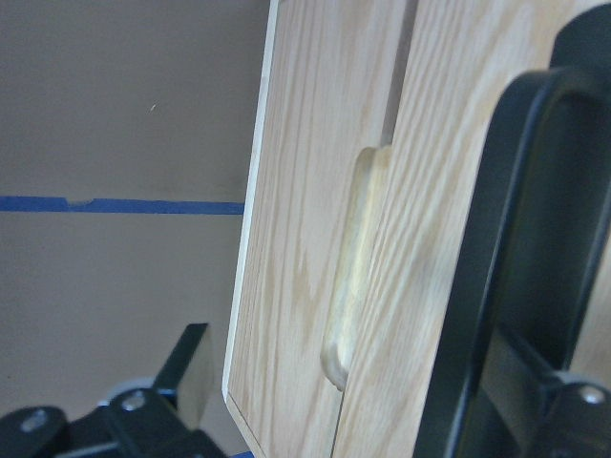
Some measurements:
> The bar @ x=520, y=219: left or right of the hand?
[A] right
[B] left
A
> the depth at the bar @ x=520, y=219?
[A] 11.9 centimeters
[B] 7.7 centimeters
A
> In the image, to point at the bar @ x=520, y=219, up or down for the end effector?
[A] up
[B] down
A
